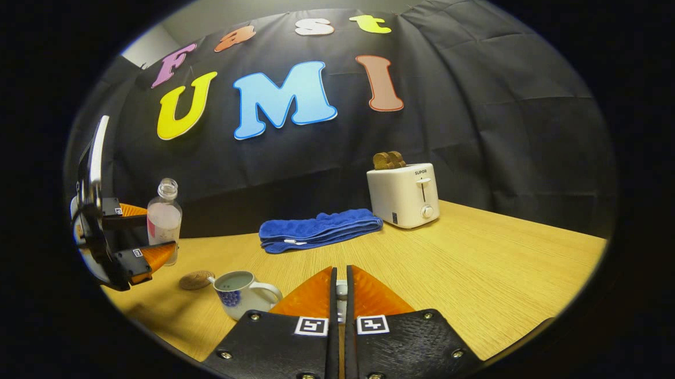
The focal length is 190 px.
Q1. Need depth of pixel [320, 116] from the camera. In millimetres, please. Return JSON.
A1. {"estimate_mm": 621}

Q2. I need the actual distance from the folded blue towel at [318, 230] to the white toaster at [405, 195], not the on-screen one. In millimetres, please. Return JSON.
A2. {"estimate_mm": 240}

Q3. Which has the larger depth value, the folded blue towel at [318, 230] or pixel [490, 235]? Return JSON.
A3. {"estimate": "folded blue towel at [318, 230]"}

